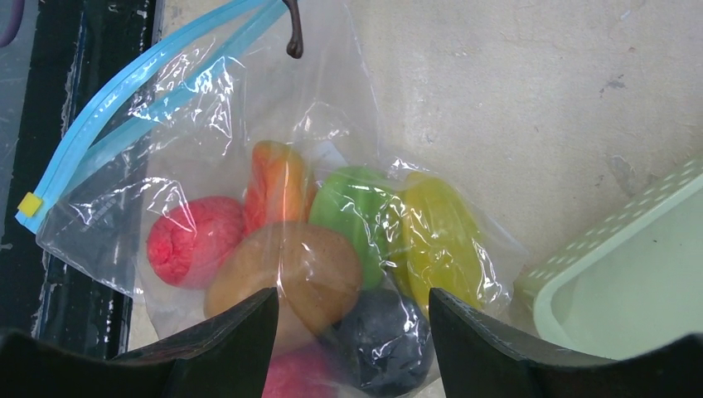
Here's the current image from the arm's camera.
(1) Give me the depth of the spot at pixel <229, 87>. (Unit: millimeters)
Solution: 303 millimeters.
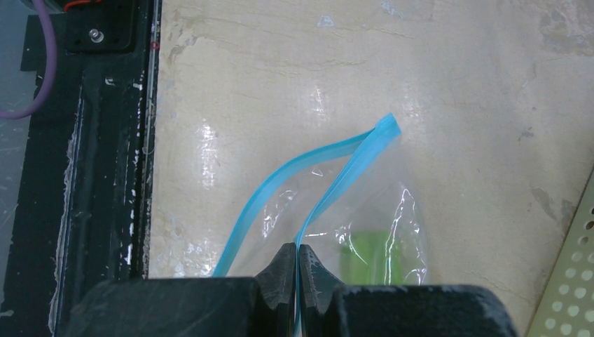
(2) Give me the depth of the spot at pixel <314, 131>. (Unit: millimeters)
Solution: 301 millimeters.
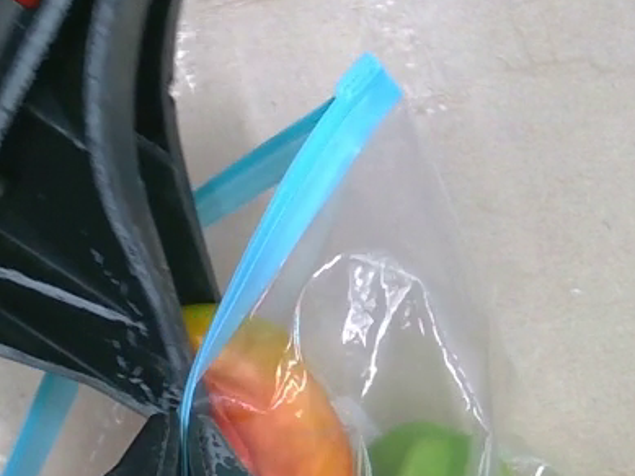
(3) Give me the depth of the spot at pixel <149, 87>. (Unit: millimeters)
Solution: 170 millimeters.
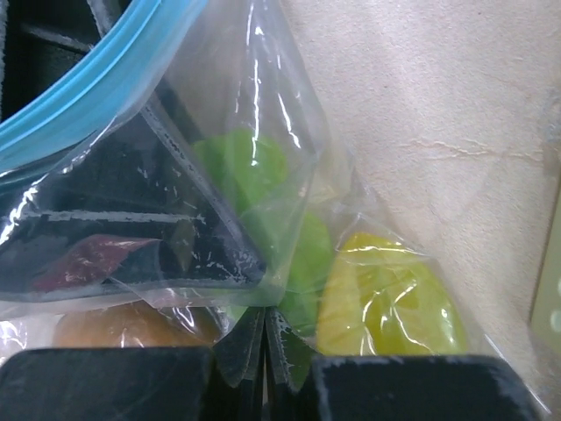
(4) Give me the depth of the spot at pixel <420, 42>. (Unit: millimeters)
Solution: 174 millimeters.
